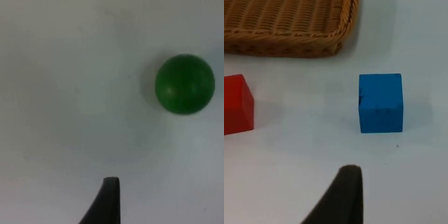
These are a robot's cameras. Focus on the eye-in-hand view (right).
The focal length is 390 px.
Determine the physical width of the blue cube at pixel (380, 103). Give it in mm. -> around 48 mm
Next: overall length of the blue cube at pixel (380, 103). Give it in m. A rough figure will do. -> around 0.07 m
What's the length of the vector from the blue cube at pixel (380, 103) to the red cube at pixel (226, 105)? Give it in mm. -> around 165 mm
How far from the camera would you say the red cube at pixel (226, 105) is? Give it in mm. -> around 423 mm
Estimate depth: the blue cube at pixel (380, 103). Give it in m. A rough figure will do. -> around 0.42 m
